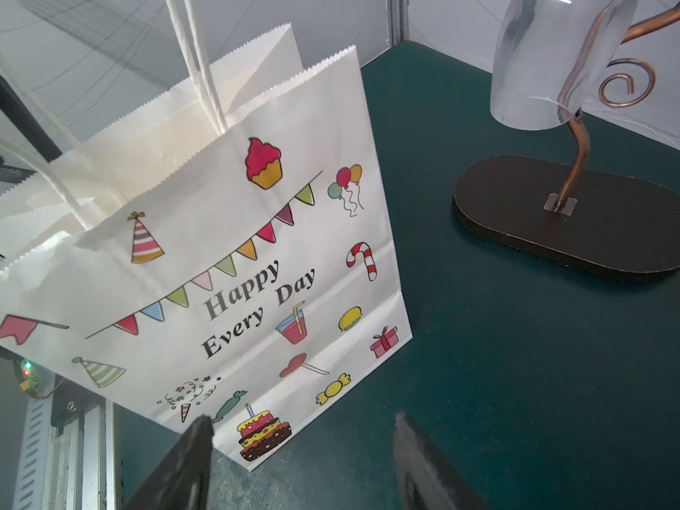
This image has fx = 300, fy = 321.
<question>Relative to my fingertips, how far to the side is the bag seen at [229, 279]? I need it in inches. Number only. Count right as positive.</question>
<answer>-1.7</answer>
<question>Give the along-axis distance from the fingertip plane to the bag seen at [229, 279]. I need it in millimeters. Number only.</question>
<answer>95</answer>
